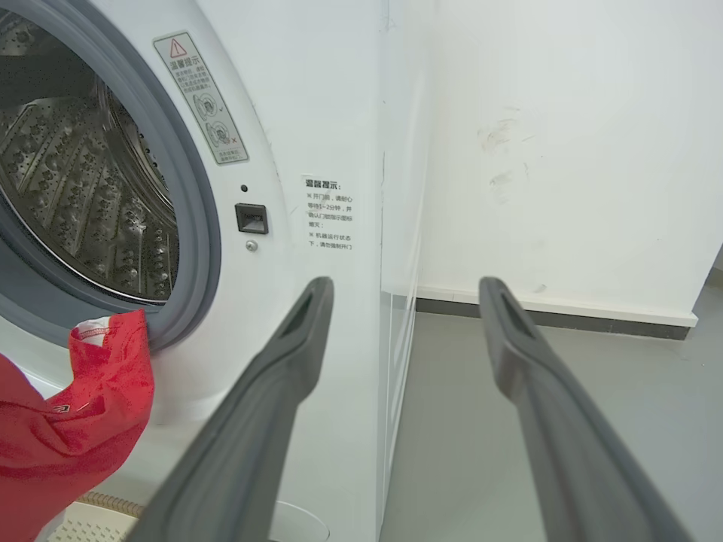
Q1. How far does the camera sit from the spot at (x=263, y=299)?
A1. ~31.9 centimetres

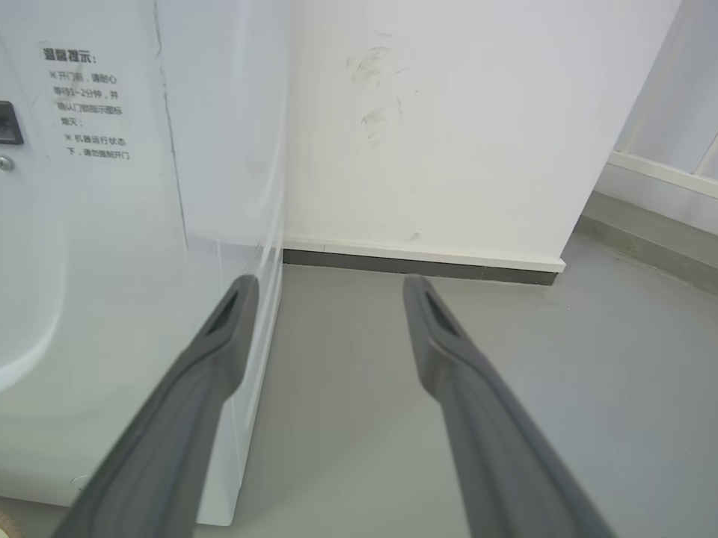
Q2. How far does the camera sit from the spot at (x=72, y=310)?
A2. ~21.8 centimetres

